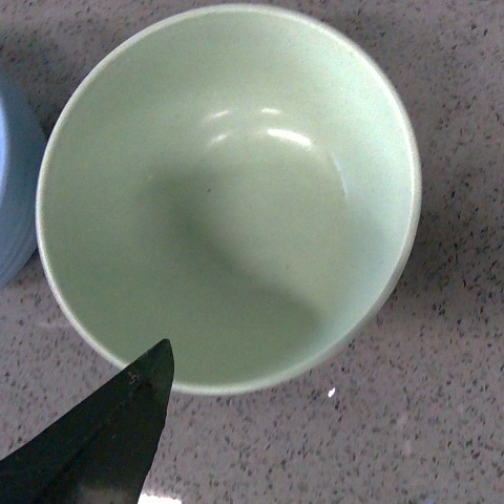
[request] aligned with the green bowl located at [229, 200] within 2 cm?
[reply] nope
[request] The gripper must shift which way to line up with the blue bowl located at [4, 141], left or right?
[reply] left
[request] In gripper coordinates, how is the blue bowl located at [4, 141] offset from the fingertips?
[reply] left: 118 mm, up: 30 mm, forward: 78 mm
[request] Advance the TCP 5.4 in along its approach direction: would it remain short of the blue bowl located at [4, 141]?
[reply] nope
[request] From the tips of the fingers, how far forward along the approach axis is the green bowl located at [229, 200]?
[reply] 107 mm
